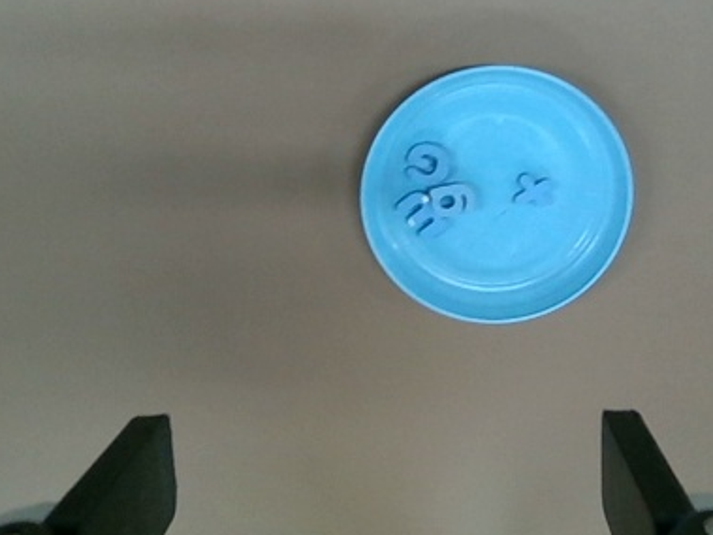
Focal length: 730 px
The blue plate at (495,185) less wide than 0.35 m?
Yes.
